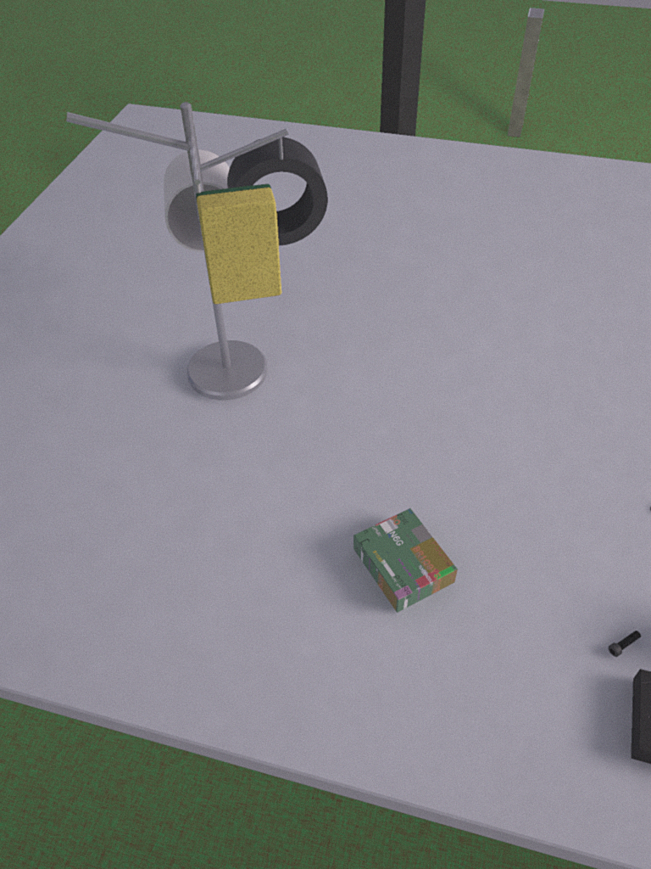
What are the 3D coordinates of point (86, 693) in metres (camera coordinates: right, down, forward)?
(-0.227, 0.246, 0.707)

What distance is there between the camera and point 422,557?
767 mm

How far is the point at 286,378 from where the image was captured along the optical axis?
38.79 inches

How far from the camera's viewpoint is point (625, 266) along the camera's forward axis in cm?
113.3

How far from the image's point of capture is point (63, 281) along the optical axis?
3.715 feet

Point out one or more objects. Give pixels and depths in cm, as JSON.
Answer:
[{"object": "sponge", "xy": [240, 243], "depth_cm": 68.2}]

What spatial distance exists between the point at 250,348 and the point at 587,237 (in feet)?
1.917

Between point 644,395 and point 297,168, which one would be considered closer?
point 297,168

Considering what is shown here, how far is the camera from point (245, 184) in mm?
798

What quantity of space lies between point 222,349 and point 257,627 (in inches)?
14.63

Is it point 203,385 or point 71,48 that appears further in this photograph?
point 71,48

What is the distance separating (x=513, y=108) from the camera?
3240mm

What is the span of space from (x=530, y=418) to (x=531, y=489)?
11.1 centimetres

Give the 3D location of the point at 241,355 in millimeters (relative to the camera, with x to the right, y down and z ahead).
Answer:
(-113, -106, 996)

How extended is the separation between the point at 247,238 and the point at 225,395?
0.305 m

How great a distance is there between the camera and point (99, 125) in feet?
2.356

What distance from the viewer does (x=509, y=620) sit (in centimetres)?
74.9

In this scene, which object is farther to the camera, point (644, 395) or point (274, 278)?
point (644, 395)
